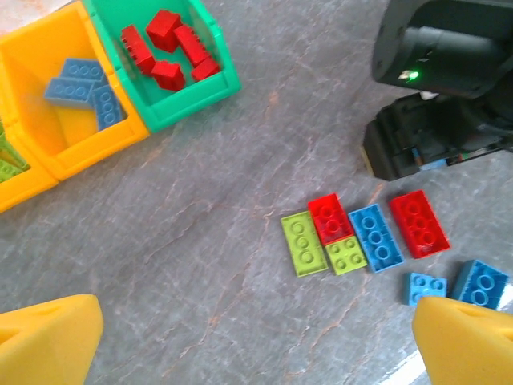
Suppose someone rolled the blue brick at <383, 254> directly at the lime brick at <305, 248>. Would it head toward the left or right of the photo?
left

Suppose the blue brick at <383, 254> gets carried past the lime brick at <305, 248> to its far side. Would it go left or right across the image?
left

